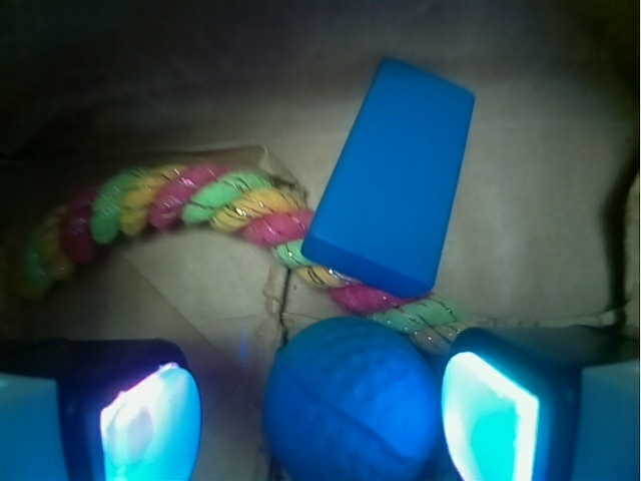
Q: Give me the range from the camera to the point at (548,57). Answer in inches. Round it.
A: 4
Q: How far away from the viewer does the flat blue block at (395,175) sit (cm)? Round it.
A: 8
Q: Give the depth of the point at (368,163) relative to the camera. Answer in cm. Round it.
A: 8
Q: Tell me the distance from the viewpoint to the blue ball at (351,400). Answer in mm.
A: 61
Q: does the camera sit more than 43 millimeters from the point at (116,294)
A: Yes
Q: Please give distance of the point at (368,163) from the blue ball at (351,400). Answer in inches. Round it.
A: 2
